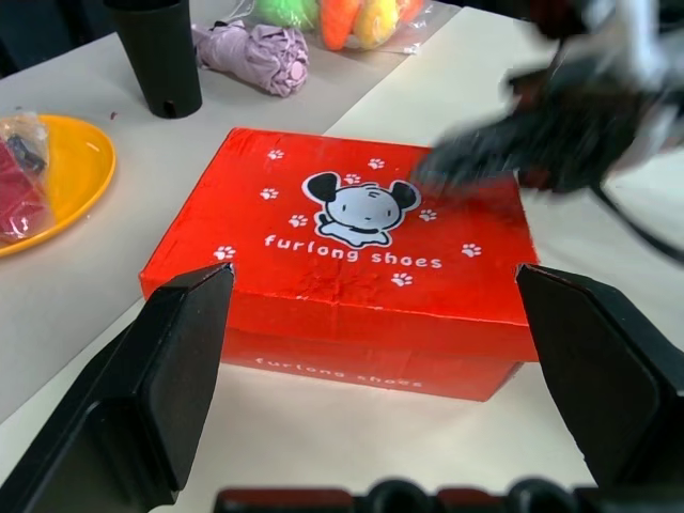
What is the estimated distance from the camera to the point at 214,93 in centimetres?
48.7

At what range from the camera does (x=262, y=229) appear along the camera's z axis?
9.33 inches

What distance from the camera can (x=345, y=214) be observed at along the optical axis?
0.248 m

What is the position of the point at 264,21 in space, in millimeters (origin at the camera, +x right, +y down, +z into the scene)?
(-102, -309, 544)

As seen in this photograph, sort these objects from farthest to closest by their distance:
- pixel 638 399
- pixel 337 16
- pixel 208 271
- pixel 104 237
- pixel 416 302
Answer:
pixel 337 16 > pixel 104 237 > pixel 416 302 > pixel 208 271 > pixel 638 399

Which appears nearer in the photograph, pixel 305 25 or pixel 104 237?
pixel 104 237

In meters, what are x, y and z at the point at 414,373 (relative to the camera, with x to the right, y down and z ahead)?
(0.042, 0.068, 0.247)

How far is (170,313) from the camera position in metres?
0.070

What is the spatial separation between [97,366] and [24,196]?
1.115 feet

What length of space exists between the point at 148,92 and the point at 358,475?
16.17 inches

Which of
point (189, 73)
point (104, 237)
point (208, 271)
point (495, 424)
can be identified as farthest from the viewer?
point (189, 73)

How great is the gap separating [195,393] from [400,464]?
7.81 inches

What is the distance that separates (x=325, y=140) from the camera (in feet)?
0.982

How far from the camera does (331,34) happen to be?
542 mm

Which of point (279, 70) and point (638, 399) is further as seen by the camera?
point (279, 70)

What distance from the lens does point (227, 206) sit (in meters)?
0.248

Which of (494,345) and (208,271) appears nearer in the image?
(208,271)

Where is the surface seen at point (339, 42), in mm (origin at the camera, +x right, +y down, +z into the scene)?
(-4, -282, 546)

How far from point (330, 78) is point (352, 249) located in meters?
0.364

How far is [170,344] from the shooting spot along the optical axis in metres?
0.066

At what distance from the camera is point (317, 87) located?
50.6 centimetres

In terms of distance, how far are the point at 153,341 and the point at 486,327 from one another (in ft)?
0.562

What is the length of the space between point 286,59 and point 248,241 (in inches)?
12.04
